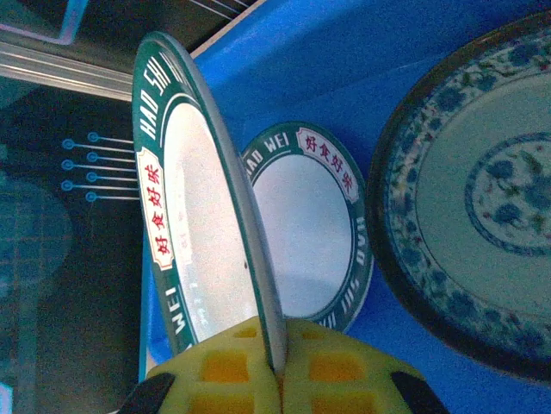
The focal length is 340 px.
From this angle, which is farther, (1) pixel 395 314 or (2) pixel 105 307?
(2) pixel 105 307

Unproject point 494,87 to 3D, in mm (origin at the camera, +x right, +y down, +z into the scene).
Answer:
(103, -58, 157)

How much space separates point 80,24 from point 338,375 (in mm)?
541

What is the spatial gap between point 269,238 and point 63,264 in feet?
1.566

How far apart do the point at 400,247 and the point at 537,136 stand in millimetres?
81

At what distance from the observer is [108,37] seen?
0.473 m

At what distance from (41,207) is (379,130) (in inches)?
23.01

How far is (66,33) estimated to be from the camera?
466 millimetres

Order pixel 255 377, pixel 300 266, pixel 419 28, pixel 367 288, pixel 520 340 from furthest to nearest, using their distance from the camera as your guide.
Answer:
pixel 300 266, pixel 367 288, pixel 419 28, pixel 520 340, pixel 255 377

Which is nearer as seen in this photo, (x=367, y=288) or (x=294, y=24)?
(x=294, y=24)

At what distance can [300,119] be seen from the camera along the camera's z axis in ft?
0.915

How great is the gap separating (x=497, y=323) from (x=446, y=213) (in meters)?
0.056

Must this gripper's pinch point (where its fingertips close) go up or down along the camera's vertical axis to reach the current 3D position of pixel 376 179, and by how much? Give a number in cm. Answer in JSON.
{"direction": "up", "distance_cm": 5.2}

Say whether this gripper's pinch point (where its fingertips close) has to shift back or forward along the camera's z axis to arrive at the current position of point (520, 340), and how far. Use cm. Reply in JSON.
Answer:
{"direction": "forward", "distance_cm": 5.0}

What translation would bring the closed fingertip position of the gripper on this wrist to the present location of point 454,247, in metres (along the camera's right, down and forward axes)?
(0.089, -0.015, 0.078)

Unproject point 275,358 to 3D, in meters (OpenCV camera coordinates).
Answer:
(0.000, 0.029, 0.066)

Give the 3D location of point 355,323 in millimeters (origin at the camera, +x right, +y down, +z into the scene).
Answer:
(54, 78, 234)

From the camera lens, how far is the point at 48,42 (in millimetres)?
499

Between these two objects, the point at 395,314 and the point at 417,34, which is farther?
the point at 395,314

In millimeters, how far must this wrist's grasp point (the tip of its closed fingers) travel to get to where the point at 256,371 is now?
31

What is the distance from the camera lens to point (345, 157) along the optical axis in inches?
8.65

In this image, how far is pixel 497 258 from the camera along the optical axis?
15.5 cm

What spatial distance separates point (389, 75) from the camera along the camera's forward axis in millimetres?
213

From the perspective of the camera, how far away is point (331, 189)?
0.242 metres

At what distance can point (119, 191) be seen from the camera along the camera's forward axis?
0.643 m

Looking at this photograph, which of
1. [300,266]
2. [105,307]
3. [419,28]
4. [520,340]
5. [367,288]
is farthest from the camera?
[105,307]

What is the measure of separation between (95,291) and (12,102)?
0.348 meters
